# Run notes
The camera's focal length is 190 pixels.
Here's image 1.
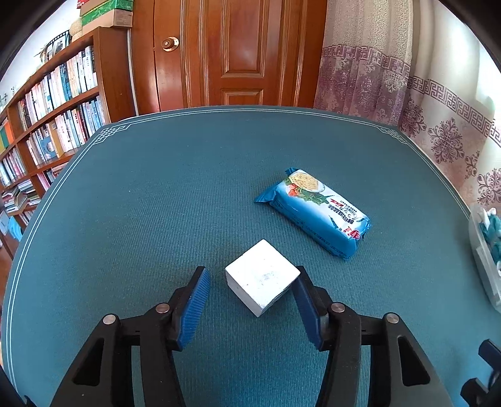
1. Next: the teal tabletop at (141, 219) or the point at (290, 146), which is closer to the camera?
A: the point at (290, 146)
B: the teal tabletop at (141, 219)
B
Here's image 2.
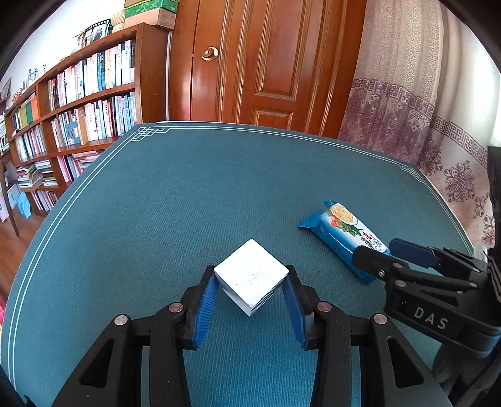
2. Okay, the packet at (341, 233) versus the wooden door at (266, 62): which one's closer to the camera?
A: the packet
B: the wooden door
A
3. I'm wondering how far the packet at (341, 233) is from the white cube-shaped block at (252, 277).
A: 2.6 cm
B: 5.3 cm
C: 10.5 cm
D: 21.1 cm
C
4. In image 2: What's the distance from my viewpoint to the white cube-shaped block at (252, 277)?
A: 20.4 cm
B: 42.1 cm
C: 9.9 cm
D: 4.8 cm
C
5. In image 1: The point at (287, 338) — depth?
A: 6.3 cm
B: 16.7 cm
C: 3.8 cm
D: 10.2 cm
D
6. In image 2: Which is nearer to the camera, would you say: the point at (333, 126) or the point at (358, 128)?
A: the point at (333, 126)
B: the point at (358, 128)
B
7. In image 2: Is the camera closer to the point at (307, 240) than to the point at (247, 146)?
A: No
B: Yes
B
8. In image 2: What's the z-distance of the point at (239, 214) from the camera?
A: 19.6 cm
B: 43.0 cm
A
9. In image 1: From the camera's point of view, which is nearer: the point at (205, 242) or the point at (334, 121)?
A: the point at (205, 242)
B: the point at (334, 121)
A
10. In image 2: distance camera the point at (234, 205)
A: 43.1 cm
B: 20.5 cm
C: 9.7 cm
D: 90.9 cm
B
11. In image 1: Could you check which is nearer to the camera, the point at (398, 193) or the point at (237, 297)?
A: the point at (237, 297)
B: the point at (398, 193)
A
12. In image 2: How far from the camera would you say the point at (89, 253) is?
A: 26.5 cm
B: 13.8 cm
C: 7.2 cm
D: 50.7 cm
B
